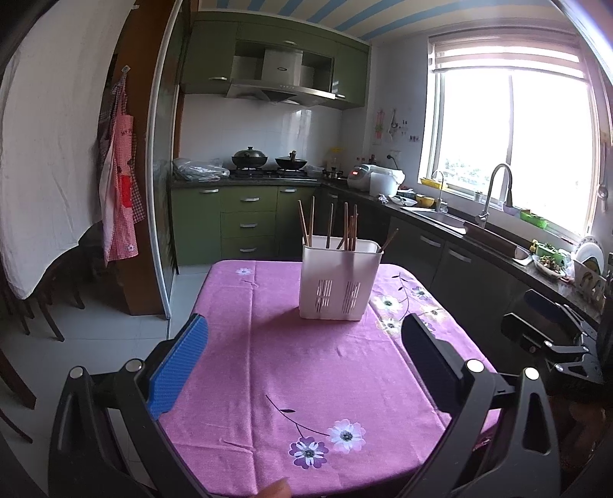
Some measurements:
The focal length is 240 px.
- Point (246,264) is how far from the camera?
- 66 centimetres.
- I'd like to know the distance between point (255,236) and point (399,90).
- About 190 centimetres apart.
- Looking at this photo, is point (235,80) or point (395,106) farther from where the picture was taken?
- Point (395,106), it's more distant.
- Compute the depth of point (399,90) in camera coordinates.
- I'd say 166 centimetres.
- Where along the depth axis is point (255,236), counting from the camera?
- Roughly 202 centimetres.
